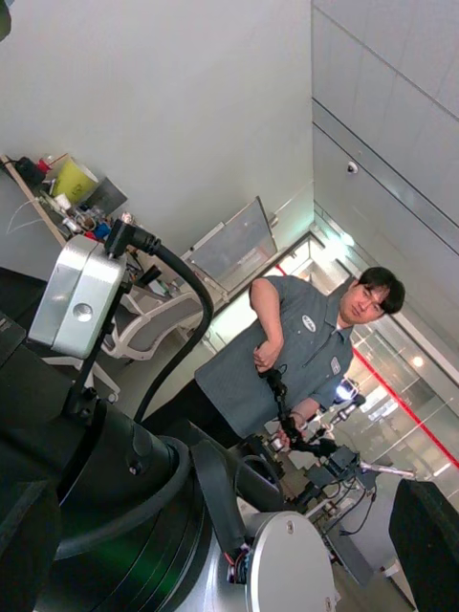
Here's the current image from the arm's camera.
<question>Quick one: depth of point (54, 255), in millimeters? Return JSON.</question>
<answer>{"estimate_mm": 2770}</answer>
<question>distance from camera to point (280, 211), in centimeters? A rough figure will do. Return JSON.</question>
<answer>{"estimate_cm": 474}</answer>
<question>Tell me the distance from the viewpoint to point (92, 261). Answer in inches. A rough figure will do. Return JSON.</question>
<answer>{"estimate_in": 5}</answer>
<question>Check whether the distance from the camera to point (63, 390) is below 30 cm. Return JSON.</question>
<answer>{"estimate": true}</answer>
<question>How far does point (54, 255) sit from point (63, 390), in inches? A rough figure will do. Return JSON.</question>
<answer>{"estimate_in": 114}</answer>
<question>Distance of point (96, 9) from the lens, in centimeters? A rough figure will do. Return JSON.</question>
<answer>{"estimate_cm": 169}</answer>
